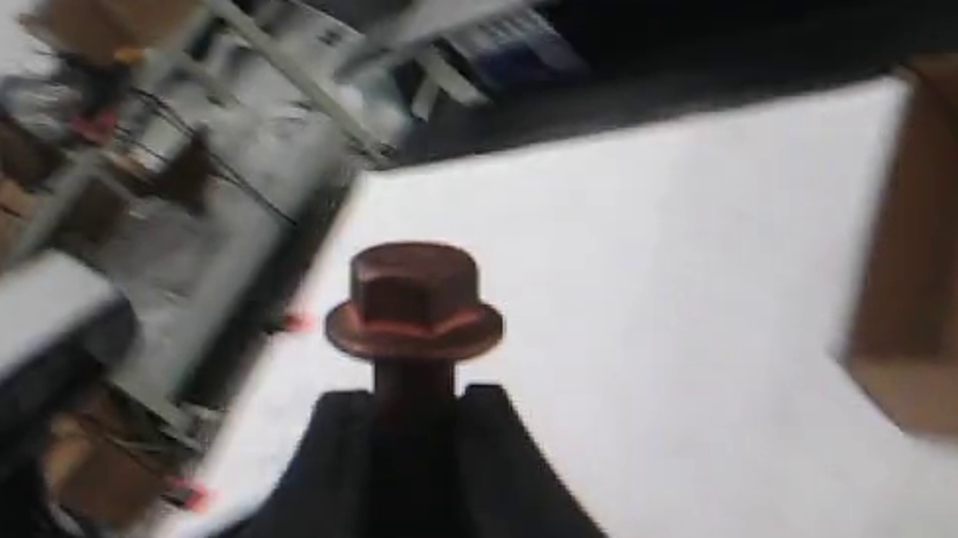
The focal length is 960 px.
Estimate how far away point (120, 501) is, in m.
1.805
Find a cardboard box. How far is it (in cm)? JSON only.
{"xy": [957, 191], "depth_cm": 44.4}
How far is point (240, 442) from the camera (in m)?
0.714
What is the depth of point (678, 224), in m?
0.567
